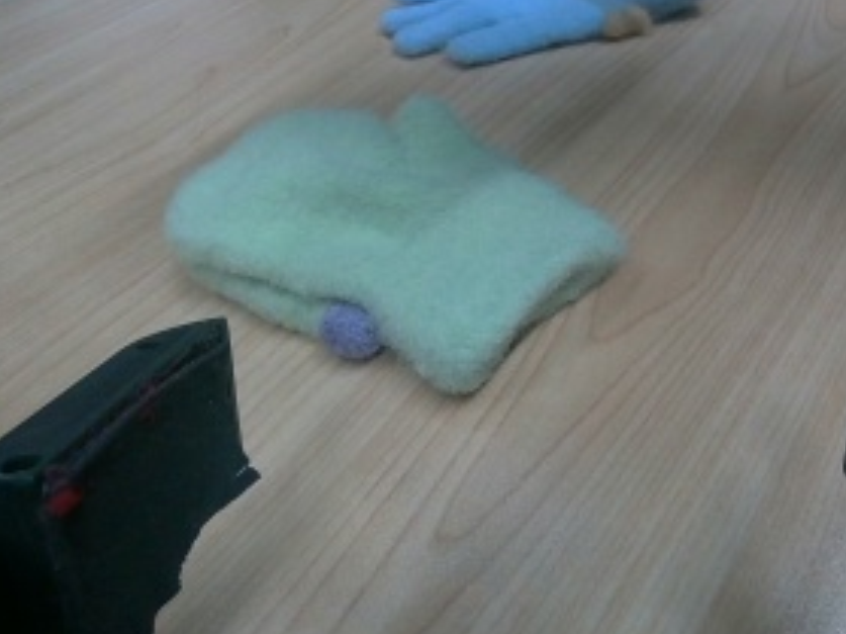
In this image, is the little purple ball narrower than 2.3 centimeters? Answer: Yes
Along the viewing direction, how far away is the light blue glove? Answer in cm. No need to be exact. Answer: 27 centimeters
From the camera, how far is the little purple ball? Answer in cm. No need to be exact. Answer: 16 centimeters
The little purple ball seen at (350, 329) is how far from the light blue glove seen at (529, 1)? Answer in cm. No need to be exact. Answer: 18 centimeters
